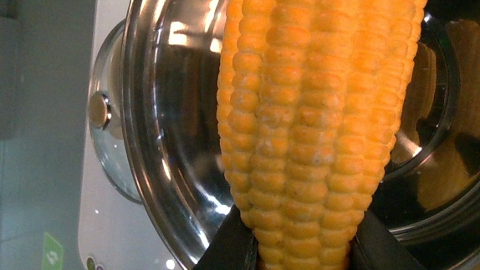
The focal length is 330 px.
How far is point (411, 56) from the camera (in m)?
0.068
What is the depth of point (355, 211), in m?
0.069
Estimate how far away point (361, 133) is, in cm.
6.6
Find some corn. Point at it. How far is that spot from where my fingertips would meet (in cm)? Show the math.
Where the fingertips would meet: at (293, 184), depth ≈ 10.0 cm
Corn: at (317, 73), depth ≈ 6.3 cm
Forward = object depth - fingertip depth = 6.3 - 10.0 = -3.7 cm
Right of the fingertips ≈ 0.1 cm
Down from the fingertips ≈ -2.9 cm
Total distance = √(forward² + right² + down²) = √((-3.7)² + 0.1² + (-2.9)²) = 4.7 cm
